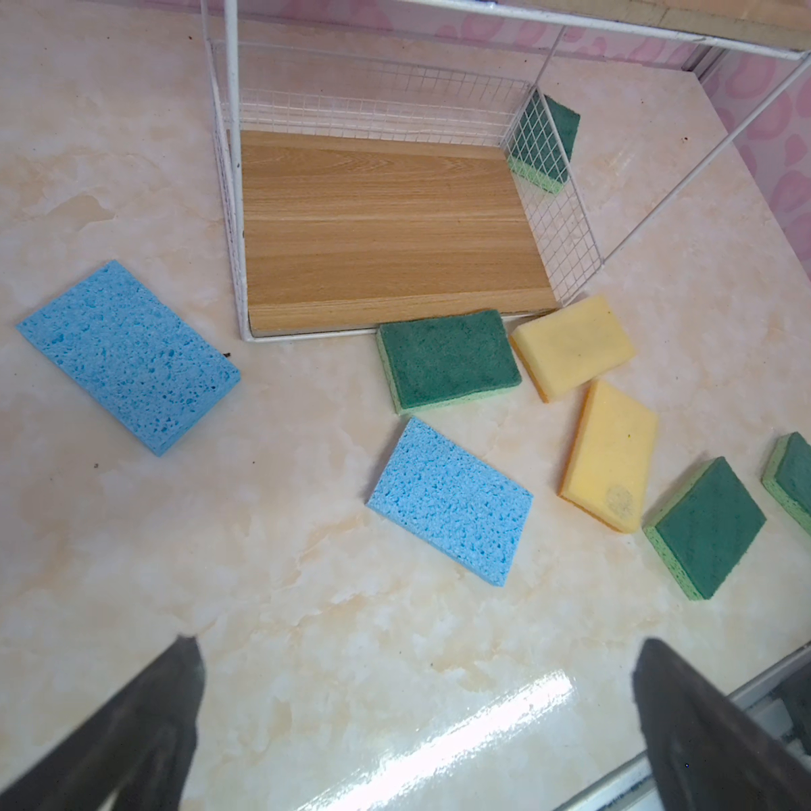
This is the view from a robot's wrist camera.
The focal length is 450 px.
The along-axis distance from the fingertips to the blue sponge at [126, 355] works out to 0.230 meters.
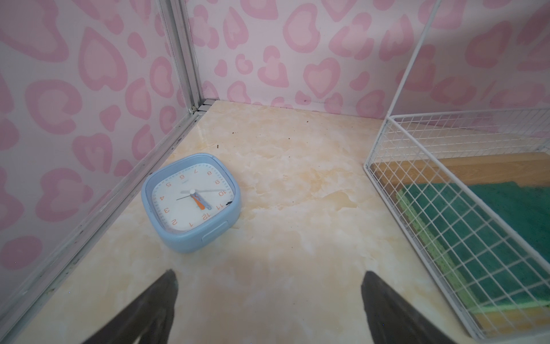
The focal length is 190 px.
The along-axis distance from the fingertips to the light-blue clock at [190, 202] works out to 0.102 meters.
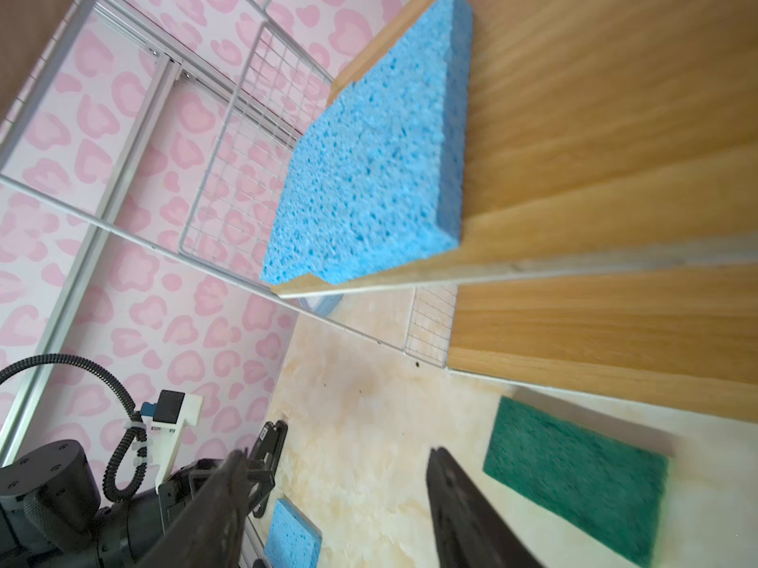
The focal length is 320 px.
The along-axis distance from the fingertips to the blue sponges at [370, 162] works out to 0.102 meters.
